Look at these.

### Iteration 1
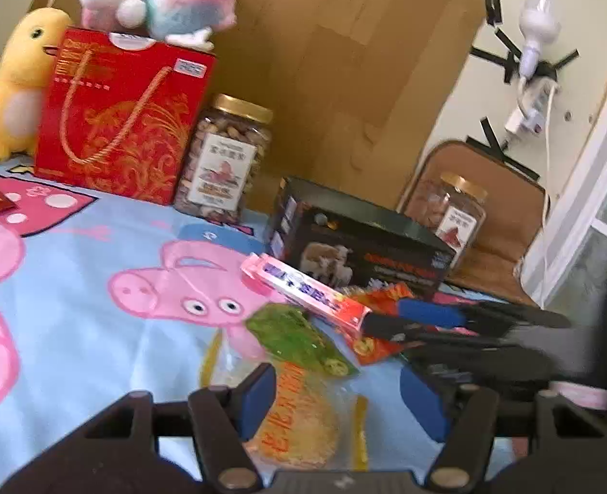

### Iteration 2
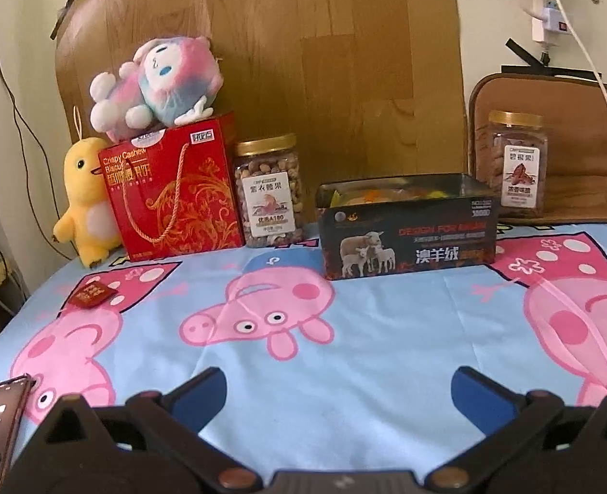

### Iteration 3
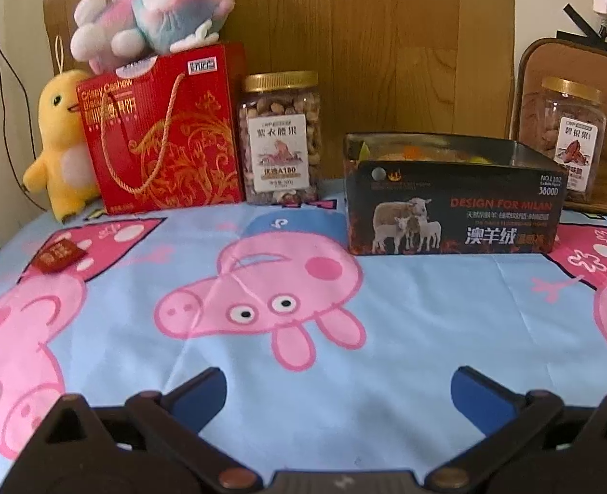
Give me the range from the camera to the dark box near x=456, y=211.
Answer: 27.6 cm
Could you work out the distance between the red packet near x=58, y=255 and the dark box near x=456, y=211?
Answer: 42.6 cm
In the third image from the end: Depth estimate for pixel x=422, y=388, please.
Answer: 10.7 cm
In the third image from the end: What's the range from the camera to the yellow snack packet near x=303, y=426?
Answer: 17.5 cm
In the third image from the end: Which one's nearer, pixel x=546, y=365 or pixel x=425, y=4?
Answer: Pixel x=546, y=365
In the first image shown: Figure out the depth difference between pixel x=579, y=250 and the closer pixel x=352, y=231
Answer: 28.1 cm
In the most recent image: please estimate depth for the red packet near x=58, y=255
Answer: 35.6 cm
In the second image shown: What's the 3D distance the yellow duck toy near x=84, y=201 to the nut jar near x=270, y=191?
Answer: 32.7 cm
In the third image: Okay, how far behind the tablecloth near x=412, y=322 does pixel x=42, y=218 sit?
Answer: 25.2 cm
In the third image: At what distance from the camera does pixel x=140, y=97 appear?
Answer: 36.8 cm
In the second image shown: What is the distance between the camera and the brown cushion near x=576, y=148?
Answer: 51.2 cm
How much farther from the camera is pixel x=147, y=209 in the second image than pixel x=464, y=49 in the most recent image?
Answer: 9.7 cm
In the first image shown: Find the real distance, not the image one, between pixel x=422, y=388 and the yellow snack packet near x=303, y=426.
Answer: 9.3 cm
